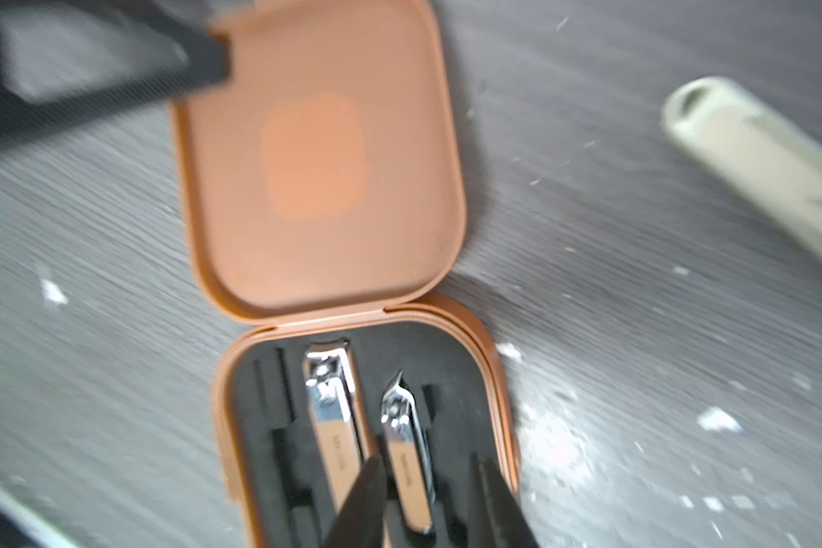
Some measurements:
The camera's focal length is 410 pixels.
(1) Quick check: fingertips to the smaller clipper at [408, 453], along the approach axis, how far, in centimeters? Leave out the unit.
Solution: 3.7
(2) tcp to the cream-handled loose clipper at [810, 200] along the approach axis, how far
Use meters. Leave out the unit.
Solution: 0.048
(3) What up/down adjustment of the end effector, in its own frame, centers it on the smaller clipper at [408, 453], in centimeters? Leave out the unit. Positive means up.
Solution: -4.2
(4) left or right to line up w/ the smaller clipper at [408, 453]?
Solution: left
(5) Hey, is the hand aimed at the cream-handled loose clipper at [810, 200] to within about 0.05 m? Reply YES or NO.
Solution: NO
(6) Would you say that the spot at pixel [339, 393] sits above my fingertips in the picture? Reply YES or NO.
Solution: YES
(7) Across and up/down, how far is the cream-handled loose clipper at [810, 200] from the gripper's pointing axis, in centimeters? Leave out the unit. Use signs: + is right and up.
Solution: 10.4, 4.4
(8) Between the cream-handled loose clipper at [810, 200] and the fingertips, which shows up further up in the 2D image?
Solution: the cream-handled loose clipper at [810, 200]
